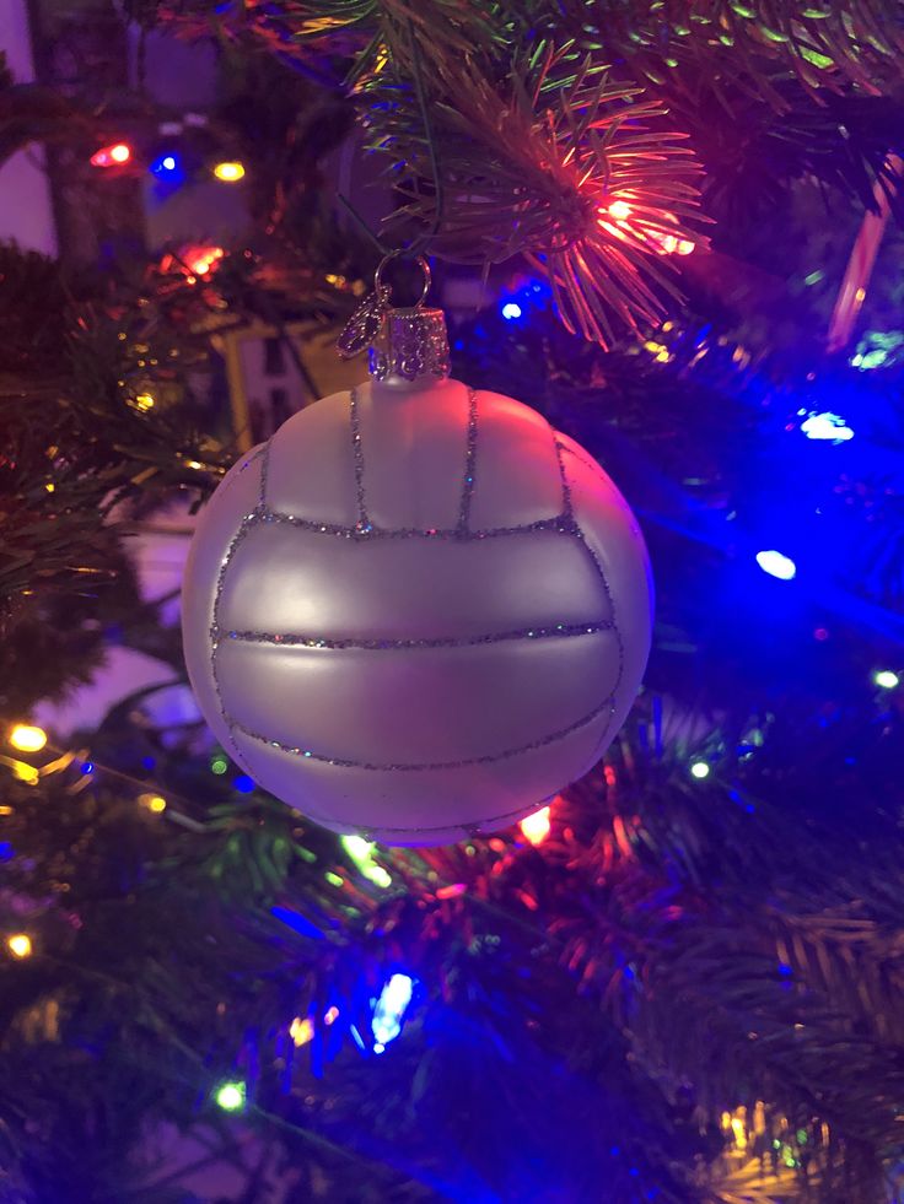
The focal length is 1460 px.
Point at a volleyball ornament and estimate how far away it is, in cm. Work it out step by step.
Position in the image: (414, 604)
Opposite edges: (409, 840), (424, 309)
Span in pixels = √((424 - 409)² + (840 - 309)²) = 531 px
Physical span ≈ 8.0 cm
Distance = focal length · physical span / span in pixels = 1460 · 8.0 / 531 = 22.0 cm
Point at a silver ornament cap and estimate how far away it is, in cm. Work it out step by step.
Position in the image: (398, 334)
Opposite edges: (374, 276), (421, 383)
Span in pixels = √((421 - 374)² + (383 - 276)²) = 117 px
Physical span ≈ 1.9 cm
Distance = focal length · physical span / span in pixels = 1460 · 1.9 / 117 = 23.7 cm
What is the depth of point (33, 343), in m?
0.322
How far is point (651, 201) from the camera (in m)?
0.226
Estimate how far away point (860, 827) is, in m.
0.336
